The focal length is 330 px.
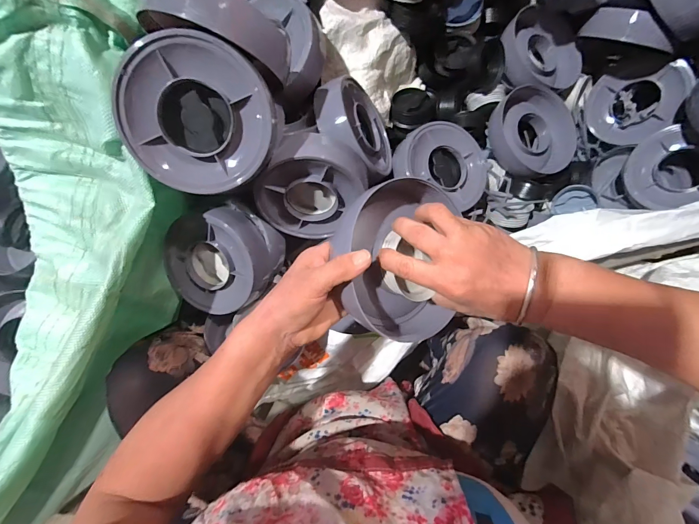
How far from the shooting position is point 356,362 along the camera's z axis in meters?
0.574

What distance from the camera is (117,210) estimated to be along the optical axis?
405 millimetres

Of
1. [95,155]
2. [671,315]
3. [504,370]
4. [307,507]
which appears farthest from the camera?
[95,155]

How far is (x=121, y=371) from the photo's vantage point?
39.9 cm

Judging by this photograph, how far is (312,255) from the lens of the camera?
12.41 inches

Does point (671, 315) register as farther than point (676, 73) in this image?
No

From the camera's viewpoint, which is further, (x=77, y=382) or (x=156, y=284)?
(x=156, y=284)

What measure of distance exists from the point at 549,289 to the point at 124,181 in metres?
0.457

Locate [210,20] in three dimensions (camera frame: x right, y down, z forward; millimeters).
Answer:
(-139, -241, 331)

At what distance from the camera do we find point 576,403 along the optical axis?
0.436 metres

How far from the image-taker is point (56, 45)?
325mm

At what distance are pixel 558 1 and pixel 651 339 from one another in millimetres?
622

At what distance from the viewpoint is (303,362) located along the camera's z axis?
580 millimetres

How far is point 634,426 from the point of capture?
425 mm

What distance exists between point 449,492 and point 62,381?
0.407m

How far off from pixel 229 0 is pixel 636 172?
65.9cm

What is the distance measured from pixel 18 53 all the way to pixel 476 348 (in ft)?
1.821

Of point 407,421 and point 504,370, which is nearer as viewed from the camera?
point 504,370

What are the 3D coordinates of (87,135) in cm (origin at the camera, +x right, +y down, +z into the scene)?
(-29.6, -14.3, 37.6)

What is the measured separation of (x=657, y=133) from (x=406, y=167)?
44.2 centimetres

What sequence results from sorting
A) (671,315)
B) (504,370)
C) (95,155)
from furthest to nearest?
1. (95,155)
2. (504,370)
3. (671,315)

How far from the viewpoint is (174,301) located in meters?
0.539

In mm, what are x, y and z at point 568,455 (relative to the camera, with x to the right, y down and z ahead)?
(292, 257, 441)
